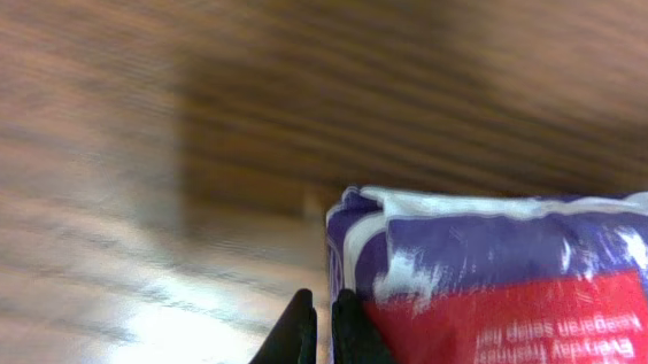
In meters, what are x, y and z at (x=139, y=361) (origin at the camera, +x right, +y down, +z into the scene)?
(-0.058, 0.056, 0.116)

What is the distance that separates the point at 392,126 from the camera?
121 mm

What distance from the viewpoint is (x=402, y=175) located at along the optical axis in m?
0.125

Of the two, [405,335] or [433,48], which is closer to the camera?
[405,335]

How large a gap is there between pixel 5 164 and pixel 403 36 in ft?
0.389

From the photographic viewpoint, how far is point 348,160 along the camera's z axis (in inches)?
4.72

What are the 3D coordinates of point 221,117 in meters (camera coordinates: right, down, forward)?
(-0.030, -0.019, 0.108)

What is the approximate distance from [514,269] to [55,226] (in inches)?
4.66

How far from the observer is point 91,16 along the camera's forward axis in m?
0.096

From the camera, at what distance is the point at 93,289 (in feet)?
0.359

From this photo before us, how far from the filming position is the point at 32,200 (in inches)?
3.98

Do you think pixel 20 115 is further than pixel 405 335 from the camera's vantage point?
Yes

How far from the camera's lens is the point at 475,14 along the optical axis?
120mm

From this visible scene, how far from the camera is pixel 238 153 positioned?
0.111m

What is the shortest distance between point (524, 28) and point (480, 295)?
0.097 meters

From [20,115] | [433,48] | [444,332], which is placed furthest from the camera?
[433,48]

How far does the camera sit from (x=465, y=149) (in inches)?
5.07

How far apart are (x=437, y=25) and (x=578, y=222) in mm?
71

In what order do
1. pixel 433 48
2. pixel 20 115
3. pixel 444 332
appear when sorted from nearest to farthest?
pixel 444 332 < pixel 20 115 < pixel 433 48

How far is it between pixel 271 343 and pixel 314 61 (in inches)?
3.12

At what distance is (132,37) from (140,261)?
0.064 metres

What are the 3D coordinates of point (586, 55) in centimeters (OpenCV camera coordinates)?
(9.5, -4.6, 13.3)

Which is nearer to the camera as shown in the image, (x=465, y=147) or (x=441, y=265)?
(x=441, y=265)
